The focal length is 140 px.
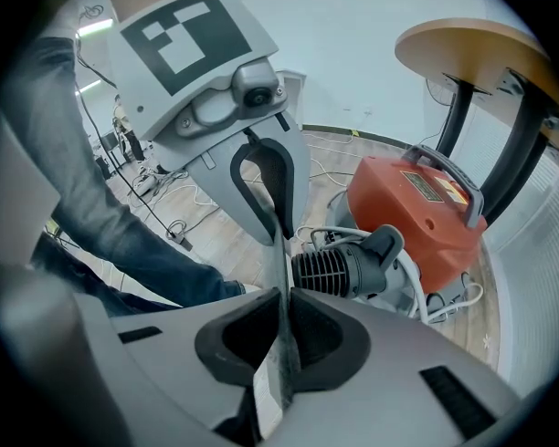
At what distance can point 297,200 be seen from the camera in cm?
12.4

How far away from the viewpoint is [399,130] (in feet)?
3.687

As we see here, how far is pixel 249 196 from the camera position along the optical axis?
0.108 m

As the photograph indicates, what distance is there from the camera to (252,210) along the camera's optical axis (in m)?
0.109

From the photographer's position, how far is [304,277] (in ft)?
0.398

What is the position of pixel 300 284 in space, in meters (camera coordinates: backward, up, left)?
(-0.121, -0.057, -0.020)

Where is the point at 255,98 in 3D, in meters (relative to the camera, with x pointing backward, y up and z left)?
(-0.066, 0.076, 0.016)

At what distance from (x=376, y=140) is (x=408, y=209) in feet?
6.471

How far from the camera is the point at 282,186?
122 mm

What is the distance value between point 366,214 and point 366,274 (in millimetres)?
71

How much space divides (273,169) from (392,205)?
123mm

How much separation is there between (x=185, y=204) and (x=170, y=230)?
0.215 meters

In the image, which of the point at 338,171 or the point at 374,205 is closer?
the point at 374,205

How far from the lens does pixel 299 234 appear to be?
633mm

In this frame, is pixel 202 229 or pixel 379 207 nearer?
pixel 379 207

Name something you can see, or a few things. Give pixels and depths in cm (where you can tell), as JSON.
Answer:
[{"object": "orange vacuum cleaner", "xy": [420, 214]}, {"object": "bag", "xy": [284, 259], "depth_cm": 12.7}]

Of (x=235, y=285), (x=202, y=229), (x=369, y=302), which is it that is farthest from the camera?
(x=202, y=229)

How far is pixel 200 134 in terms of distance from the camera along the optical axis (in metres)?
0.074
